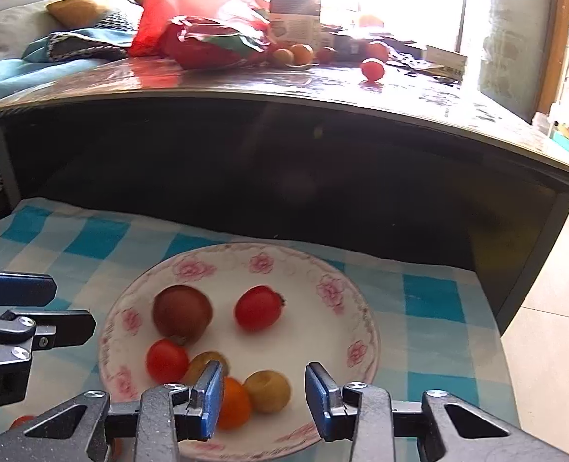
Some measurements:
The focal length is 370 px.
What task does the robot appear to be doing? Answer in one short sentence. It seems to be picking up or placing small fruits and vegetables at a plate.
Can you tell how far the white floral plate at column 340, row 324 is from the camera? A rough figure will do. About 249mm.
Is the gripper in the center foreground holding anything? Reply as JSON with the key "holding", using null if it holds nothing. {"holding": null}
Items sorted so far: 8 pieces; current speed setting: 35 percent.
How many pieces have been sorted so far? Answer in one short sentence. So far, 8 pieces have been sorted.
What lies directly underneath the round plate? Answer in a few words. A blue and white checked cloth.
Can you see whether the red tomato at column 372, row 69 or the dark purple fruit at column 182, row 312 is farther from the camera? It's the red tomato.
